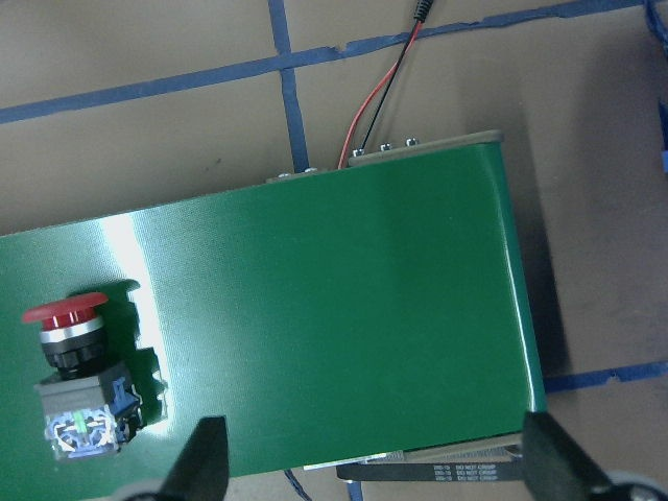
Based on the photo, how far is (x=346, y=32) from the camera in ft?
1.051

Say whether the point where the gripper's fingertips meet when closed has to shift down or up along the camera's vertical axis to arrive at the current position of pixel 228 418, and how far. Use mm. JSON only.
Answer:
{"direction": "down", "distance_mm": 32}

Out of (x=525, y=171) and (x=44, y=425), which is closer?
(x=44, y=425)

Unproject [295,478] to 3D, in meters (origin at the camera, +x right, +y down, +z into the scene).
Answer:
(-0.028, 0.158, 0.335)

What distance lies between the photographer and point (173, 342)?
262mm

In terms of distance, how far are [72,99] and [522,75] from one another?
303 millimetres

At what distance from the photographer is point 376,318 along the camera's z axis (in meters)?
0.256

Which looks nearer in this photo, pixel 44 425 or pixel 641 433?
pixel 44 425

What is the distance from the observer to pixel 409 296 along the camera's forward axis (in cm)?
25.4

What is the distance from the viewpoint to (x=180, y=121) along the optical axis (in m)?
0.329

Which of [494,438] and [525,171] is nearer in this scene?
[494,438]

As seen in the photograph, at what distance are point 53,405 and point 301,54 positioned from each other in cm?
25.3

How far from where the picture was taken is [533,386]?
0.252 metres

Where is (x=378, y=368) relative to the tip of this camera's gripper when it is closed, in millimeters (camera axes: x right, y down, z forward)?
(10, 5, 96)

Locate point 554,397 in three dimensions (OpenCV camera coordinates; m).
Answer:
(0.145, 0.097, 0.322)

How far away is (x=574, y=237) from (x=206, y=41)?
0.277 metres

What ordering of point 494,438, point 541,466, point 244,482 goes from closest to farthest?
point 541,466, point 494,438, point 244,482

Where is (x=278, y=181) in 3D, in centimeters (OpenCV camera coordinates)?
(-3.0, -3.6, 25.3)

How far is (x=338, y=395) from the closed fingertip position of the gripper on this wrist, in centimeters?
10.0

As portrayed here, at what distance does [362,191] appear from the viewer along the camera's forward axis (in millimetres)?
253

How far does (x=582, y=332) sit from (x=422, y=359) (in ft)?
0.440

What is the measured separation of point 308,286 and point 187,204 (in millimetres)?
78

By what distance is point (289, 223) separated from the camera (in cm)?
25.6

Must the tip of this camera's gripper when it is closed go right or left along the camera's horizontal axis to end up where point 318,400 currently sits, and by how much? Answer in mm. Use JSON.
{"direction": "left", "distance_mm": 21}

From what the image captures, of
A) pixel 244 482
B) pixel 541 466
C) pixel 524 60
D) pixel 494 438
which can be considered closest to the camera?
pixel 541 466

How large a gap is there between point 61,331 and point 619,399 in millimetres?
340

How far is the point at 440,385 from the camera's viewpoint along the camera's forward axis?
25.4 cm
